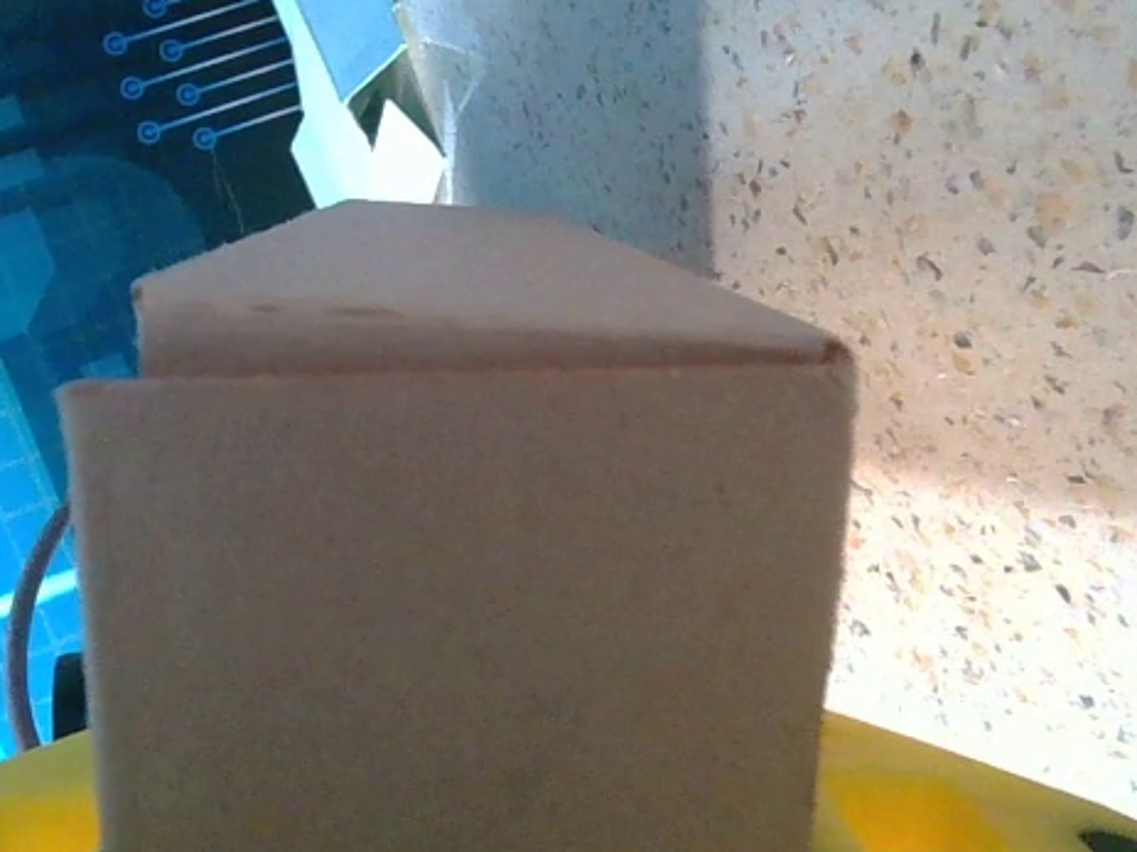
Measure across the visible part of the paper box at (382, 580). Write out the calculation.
Actual size: about 4.2 cm
Edge pixels: (82, 580), (838, 580)
Apparent size = 838 - 82 = 756 px
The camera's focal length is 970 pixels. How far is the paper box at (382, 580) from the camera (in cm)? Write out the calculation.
Depth = focal length * actual size / apparent size = 970 * 4.2 / 756 = 5.4 cm
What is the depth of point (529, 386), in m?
0.052
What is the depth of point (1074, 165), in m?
0.099
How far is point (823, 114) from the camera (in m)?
0.137
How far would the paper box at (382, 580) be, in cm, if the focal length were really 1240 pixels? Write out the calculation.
Depth = focal length * actual size / apparent size = 1240 * 4.2 / 756 = 6.9 cm
